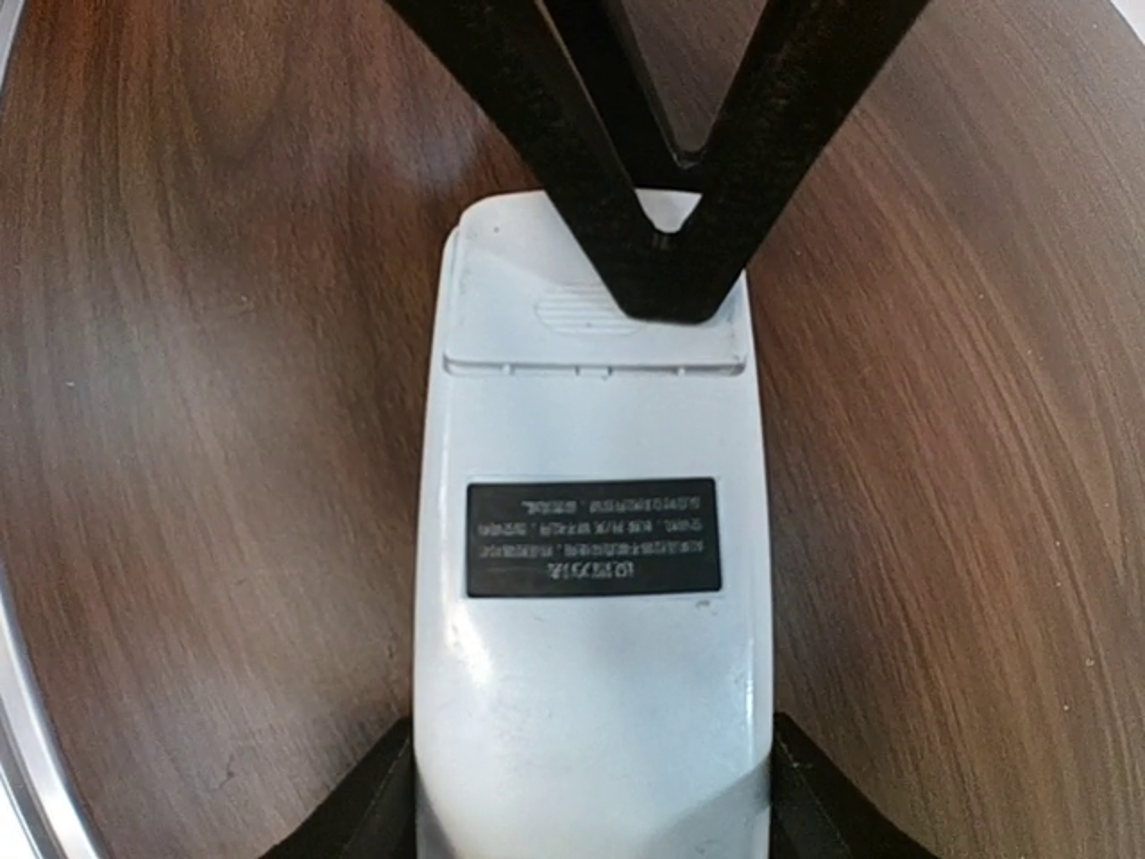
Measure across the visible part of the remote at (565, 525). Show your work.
Physical size ≈ 5.1 cm
Edge pixels: (419, 525), (768, 525)
Apparent size = 768 − 419 = 349 px
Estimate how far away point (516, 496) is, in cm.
8.5
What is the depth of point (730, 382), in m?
0.09
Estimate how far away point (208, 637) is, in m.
0.09
